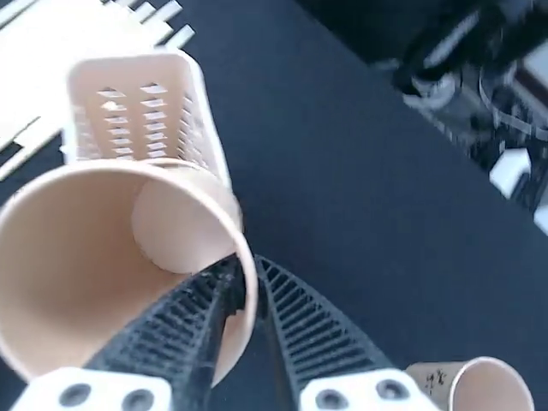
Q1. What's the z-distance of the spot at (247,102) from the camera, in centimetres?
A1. 40.0 cm

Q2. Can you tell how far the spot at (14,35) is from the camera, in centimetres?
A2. 36.3 cm

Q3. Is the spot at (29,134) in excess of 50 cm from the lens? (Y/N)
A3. N

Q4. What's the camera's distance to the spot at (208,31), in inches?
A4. 16.3 in

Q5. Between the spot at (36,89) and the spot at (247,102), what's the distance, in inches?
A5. 7.7 in

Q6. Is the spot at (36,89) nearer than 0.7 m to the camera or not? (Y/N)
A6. Y

